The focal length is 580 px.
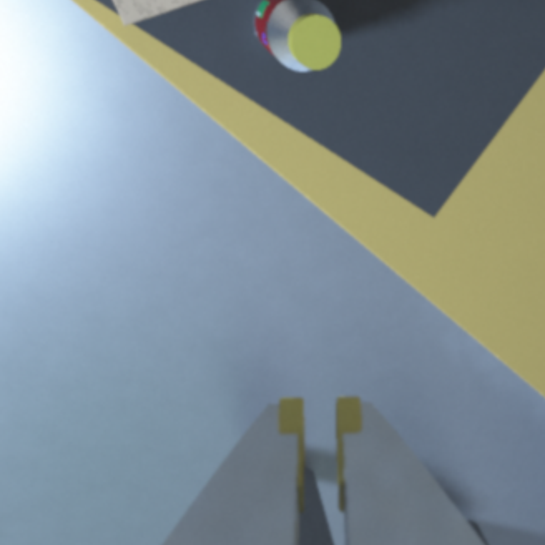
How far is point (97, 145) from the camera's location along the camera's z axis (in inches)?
51.20

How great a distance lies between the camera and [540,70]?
509 millimetres

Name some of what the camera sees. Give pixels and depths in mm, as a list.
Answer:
- bottle (296, 30): 346 mm

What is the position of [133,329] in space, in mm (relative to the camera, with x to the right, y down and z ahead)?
(-350, 149, 1522)

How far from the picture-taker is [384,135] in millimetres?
516

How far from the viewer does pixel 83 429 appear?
164.3cm

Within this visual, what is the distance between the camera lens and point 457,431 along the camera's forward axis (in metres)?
1.89

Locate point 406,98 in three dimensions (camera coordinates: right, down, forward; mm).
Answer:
(118, -151, 504)

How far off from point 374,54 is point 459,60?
0.254 feet

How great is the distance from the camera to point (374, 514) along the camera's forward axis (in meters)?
0.10

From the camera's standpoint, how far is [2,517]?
5.723 ft

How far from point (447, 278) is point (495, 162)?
0.422ft

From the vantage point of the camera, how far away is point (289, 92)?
488 mm
